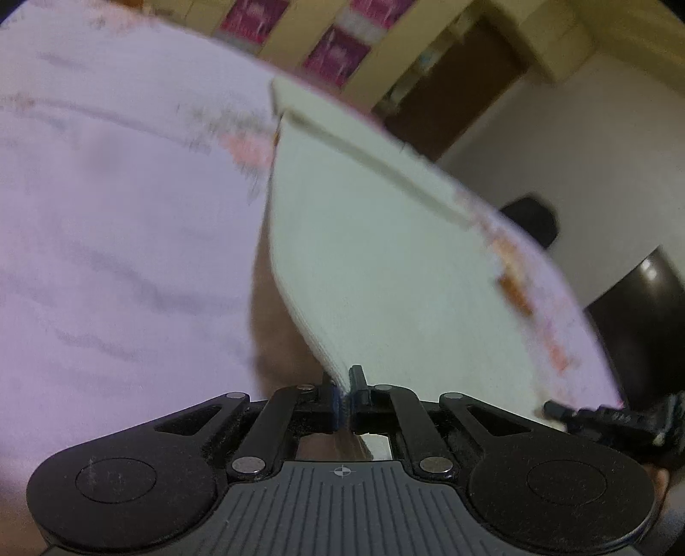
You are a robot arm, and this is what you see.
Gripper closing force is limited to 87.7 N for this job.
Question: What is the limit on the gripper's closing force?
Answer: 87.7 N

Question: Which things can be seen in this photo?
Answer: A black gripper, a pale green cloth, a floral sheet, pink patterned panels and some dark objects in the background are in view.

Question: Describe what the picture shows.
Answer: A black gripper is held over a pale green cloth spread on a light floral sheet, with a blurry room behind it.

Question: Please tell me the depth of the pink floral bedsheet at <106, 256> as seen from the camera.
Answer: The distance from the camera to the pink floral bedsheet at <106, 256> is 10.8cm.

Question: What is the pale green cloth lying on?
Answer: The pale green cloth is lying on a light pinkish floral sheet.

Question: What's the spatial distance between the pink floral bedsheet at <106, 256> and the spot at pixel <299, 161>?
Answer: The distance from the pink floral bedsheet at <106, 256> to the spot at pixel <299, 161> is 18.8cm.

